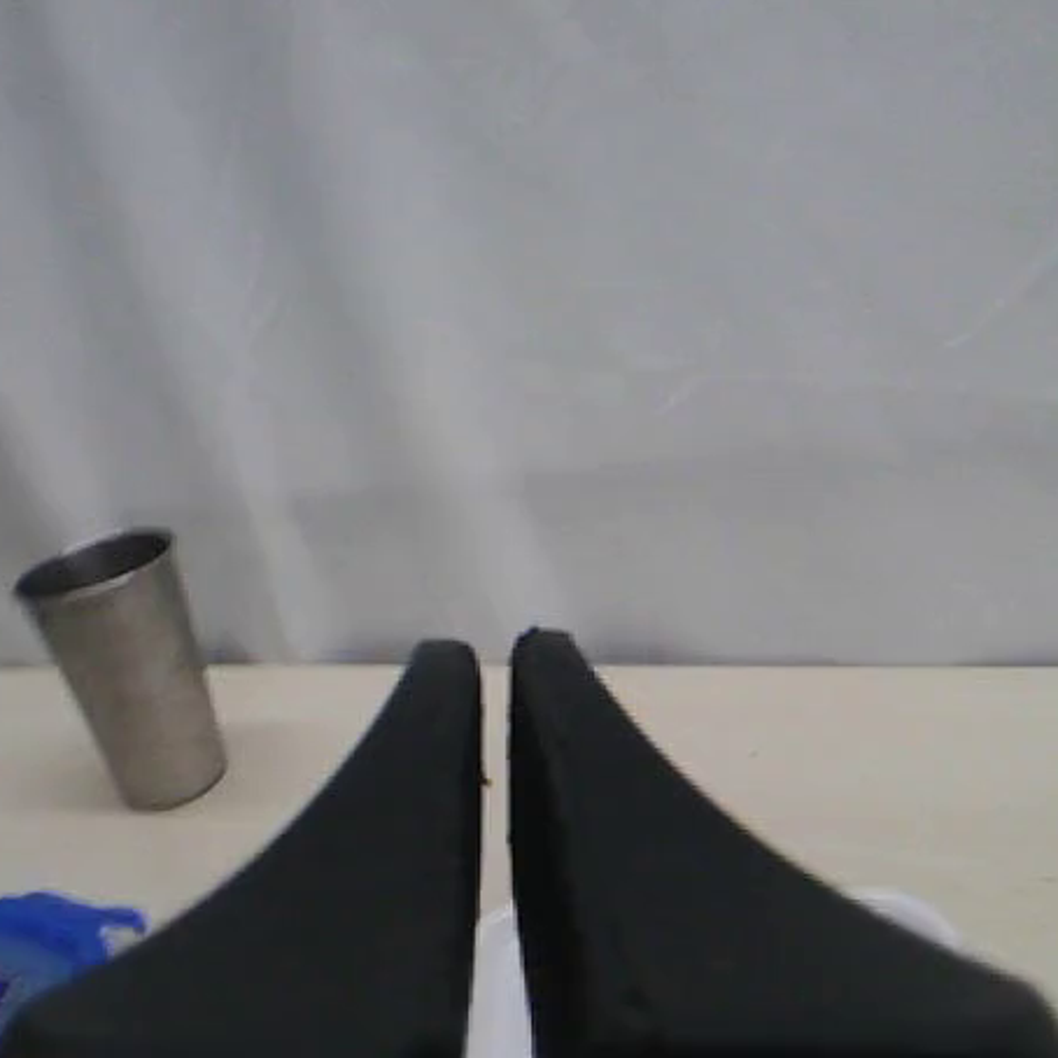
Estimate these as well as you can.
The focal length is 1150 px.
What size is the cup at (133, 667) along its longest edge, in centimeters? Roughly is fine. around 16 centimeters
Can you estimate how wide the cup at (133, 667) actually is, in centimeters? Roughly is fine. About 7 centimeters across.
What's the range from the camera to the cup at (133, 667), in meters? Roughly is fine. 0.64 meters or so.
